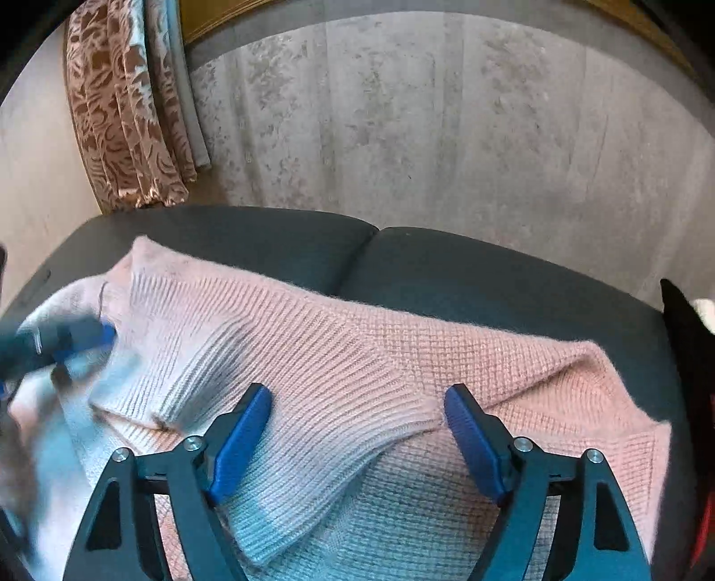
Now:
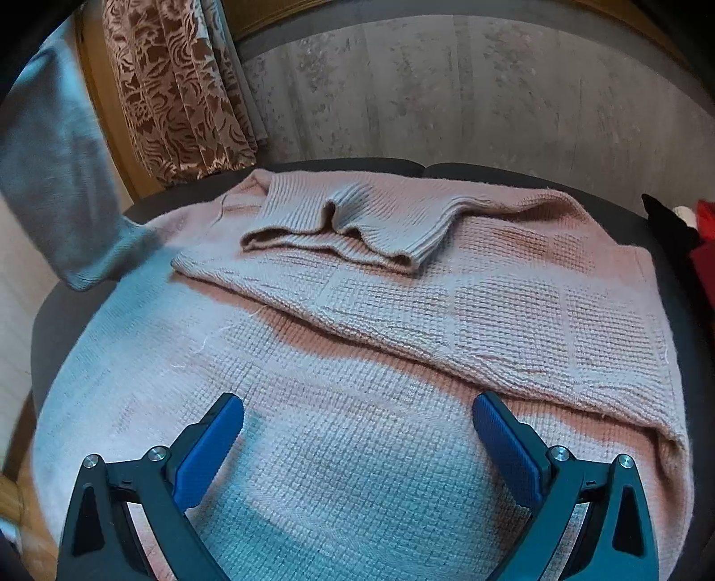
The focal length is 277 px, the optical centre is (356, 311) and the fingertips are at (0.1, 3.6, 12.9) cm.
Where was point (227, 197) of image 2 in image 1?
[105, 286]
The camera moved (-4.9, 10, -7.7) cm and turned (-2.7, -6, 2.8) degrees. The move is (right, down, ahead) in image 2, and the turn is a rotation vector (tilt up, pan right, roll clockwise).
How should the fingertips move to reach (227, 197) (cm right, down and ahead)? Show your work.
Match in image 1: (105, 286)
Lens distortion: too large to triangulate
Depth by eye ≈ 25.1 cm
Right of the camera ≈ -13.6 cm
Down from the camera ≈ -12.0 cm
From the fingertips = (right, down, depth) - fingertips = (-13.6, -12.0, 25.1) - (0.1, 3.6, 12.9) = (-13.7, -15.6, 12.2) cm
If I closed now, would that point be between the fingertips? no
